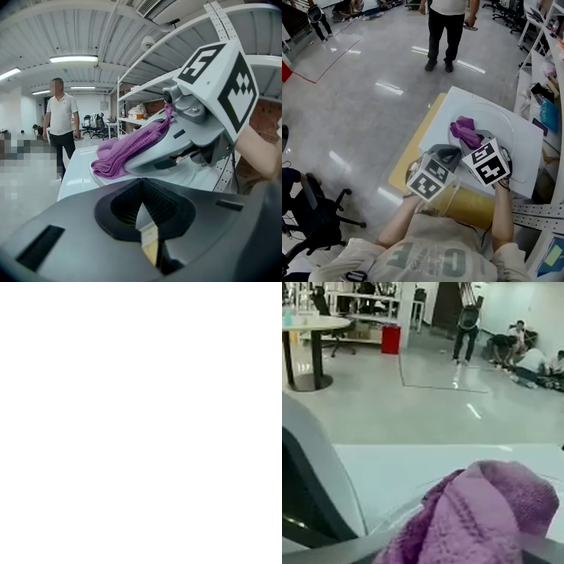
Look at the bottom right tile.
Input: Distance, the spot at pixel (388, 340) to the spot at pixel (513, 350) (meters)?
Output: Roughly 2.965 meters
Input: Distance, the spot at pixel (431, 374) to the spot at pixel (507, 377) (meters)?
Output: Roughly 1.657 meters
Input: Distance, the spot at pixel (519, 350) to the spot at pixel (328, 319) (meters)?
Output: Roughly 4.265 meters
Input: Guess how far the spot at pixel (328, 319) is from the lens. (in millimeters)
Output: Roughly 2280 millimeters
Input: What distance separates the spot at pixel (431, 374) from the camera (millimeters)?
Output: Roughly 3356 millimeters
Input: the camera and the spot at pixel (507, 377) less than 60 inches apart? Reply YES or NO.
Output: NO
